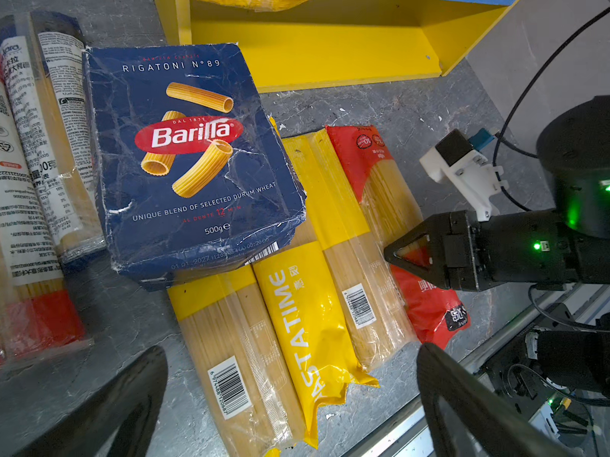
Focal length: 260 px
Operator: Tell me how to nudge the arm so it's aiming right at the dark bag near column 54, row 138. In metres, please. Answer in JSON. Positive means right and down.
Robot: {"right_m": -0.214, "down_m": -0.043}
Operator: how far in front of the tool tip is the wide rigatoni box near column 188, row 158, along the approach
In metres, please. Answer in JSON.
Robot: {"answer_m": 0.149}
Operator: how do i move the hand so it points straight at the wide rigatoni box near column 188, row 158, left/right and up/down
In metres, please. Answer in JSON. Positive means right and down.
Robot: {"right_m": -0.083, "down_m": -0.033}
